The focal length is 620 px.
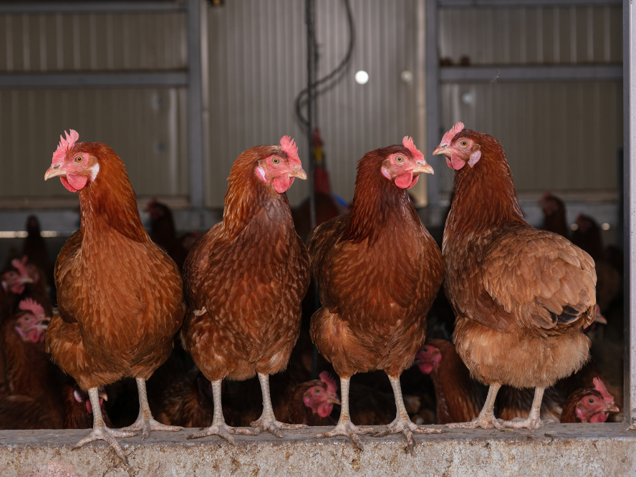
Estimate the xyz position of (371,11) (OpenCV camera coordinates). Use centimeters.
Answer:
(67, -286, 783)

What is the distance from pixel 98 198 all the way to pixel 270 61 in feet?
19.4

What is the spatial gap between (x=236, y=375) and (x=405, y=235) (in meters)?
0.96

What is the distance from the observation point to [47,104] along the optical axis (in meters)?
7.91

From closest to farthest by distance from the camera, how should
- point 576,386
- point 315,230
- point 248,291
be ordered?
point 248,291 → point 315,230 → point 576,386

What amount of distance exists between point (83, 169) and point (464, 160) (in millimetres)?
1646

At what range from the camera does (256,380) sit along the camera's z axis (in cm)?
383

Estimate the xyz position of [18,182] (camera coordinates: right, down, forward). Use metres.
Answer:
(-3.88, -0.73, 8.03)

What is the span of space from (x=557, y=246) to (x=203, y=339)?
1485 mm

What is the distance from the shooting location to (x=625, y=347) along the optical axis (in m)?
2.57

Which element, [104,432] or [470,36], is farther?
[470,36]

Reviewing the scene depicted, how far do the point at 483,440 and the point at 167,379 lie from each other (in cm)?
223

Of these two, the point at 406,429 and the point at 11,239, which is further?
the point at 11,239

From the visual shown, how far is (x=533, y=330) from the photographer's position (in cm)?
250

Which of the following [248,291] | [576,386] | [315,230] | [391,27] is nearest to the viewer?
[248,291]

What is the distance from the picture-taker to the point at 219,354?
2.64 metres

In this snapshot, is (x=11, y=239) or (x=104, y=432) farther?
(x=11, y=239)

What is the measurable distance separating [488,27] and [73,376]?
22.9 ft

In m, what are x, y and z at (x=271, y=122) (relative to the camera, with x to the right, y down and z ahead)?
(-0.60, -1.50, 8.02)

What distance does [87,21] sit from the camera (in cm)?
783

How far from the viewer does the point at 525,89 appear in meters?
8.01

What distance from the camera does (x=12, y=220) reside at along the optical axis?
7.91 meters

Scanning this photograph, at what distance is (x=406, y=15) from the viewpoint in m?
7.86
